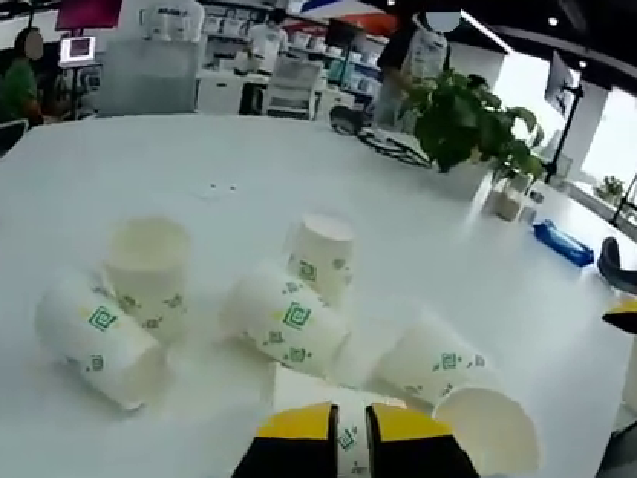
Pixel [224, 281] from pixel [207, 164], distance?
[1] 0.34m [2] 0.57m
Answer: [1]
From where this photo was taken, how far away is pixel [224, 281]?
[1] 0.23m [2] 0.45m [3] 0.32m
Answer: [3]
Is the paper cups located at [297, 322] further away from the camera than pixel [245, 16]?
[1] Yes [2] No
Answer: [2]
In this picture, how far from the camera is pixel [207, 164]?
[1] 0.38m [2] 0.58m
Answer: [2]
